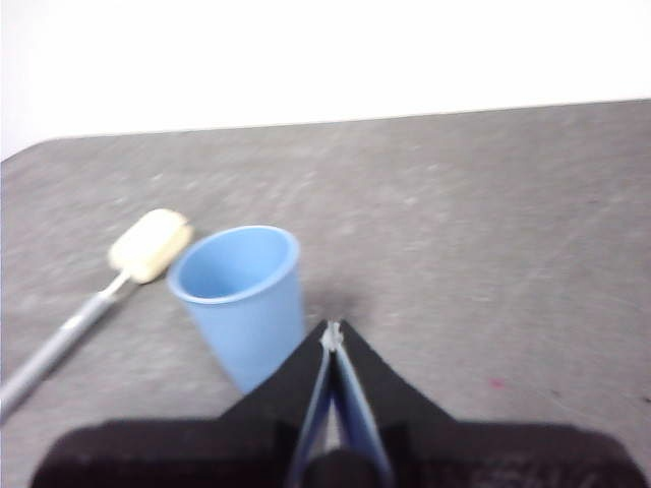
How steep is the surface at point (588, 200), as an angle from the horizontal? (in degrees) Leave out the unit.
0
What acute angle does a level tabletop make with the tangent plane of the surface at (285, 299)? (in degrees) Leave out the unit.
86
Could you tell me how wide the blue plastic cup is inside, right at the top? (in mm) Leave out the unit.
76
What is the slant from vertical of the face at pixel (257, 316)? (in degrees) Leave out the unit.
5
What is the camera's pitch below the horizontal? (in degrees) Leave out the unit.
34
